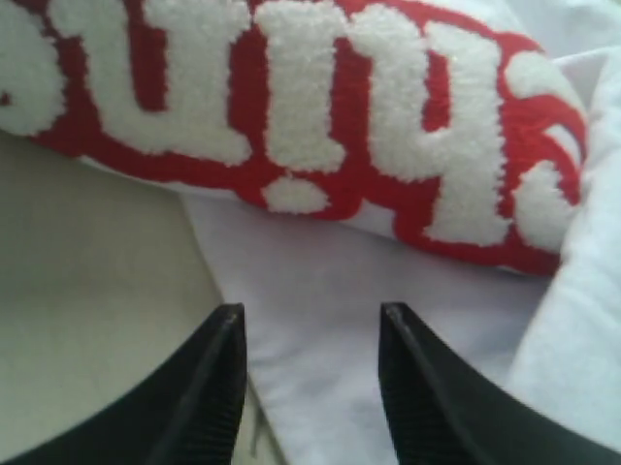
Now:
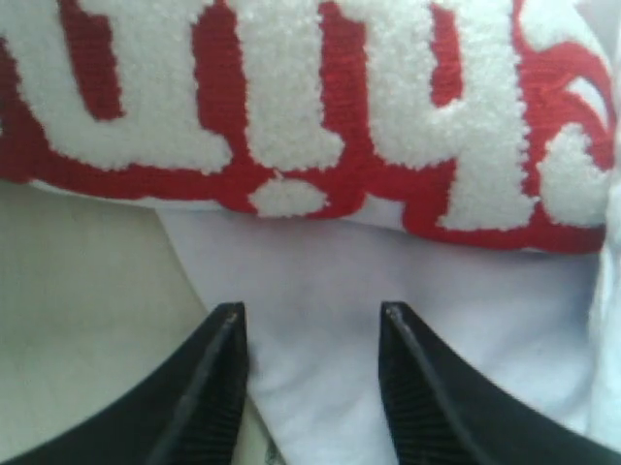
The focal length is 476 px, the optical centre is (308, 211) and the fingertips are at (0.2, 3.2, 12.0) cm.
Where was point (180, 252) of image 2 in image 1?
[199, 234]
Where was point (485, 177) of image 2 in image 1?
[465, 197]
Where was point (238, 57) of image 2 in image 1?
[265, 73]
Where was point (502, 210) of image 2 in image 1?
[479, 227]
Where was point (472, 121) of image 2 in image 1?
[456, 147]
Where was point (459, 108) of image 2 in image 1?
[445, 135]
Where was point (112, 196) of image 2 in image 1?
[147, 177]
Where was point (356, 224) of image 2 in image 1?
[353, 228]
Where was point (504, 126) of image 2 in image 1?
[483, 155]
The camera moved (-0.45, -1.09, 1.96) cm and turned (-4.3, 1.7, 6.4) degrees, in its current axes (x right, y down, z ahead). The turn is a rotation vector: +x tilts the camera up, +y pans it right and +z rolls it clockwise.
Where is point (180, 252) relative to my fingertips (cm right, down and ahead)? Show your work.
In image 1: (199, 234)
Lens distortion: small
With the camera's turn undone = (199, 234) rotated by (4.3, -1.7, -6.4) degrees = (186, 211)
Disparity in y = 211 - 252 = -41 px
Pixels from centre = 211 - 211 = 0 px
Depth = (focal length * move down - pixels from centre * move ahead) / disparity = (476 * (-1.09) - 0 * 1.96) / (-41) = (-518.84 - 0) / (-41) = -518.84 / (-41) = 12.7 cm
Right of the camera = (x - centre x) * depth / focal length = (180 - 308) * 12.7 / 476 = -3.4 cm
Down from the camera = (y - centre y) * depth / focal length = (252 - 211) * 12.7 / 476 = 1.1 cm
Offset = (right, down, depth) - fingertips = (-3.4, 1.1, 12.7) - (0.2, 3.2, 12.0) = (-3.6, -2.1, 0.7) cm
If I closed now, would that point be between the fingertips? maybe
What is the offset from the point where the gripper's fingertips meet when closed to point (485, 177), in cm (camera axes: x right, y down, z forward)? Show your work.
In image 1: (465, 197)
Lens distortion: small
With the camera's turn undone = (465, 197) rotated by (4.3, -1.7, -6.4) degrees = (446, 145)
Disparity in x = 446 - 485 = -39 px
Pixels from centre = 446 - 308 = 138 px
Depth = (focal length * move right - pixels from centre * move ahead) / disparity = (476 * (-0.45) - 138 * 1.96) / (-39) = (-214.2 - 270.48) / (-39) = -484.68 / (-39) = 12.4 cm
Right of the camera = (x - centre x) * depth / focal length = (485 - 308) * 12.4 / 476 = 4.6 cm
Down from the camera = (y - centre y) * depth / focal length = (177 - 211) * 12.4 / 476 = -0.9 cm
Offset = (right, down, depth) - fingertips = (4.6, -0.9, 12.4) - (0.2, 3.2, 12.0) = (4.4, -4.1, 0.4) cm
If I closed now, would that point be between the fingertips? no
